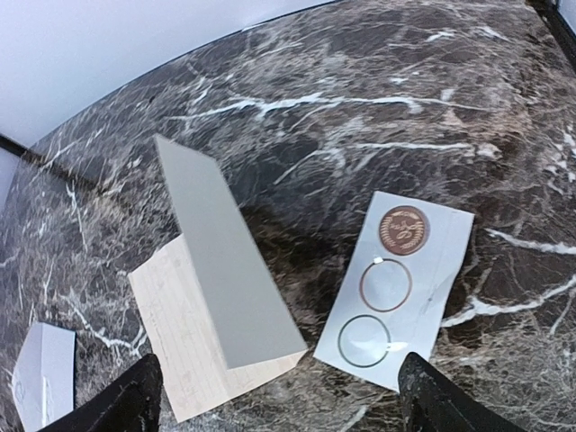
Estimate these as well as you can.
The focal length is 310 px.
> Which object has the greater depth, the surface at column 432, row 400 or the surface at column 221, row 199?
surface at column 221, row 199
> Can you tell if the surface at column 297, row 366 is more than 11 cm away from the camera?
yes
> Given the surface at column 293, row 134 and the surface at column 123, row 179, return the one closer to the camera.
surface at column 293, row 134
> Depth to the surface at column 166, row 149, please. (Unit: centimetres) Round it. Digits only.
17
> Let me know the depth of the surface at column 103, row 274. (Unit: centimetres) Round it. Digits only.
30
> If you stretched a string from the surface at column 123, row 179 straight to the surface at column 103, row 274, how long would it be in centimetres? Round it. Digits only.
11
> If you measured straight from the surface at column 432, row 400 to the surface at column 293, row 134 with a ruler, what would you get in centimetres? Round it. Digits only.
21
